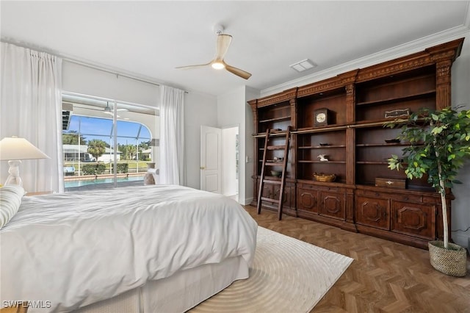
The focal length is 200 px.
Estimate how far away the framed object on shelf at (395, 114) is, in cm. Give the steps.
Edge pixels: (384, 115), (410, 111)
Actual size ≈ 39.4 cm
Apparent size = √((410 − 384)² + (115 − 111)²) = 26 px
Depth = focal length × actual size / apparent size = 200 × 39.4 / 26 = 303.1 cm
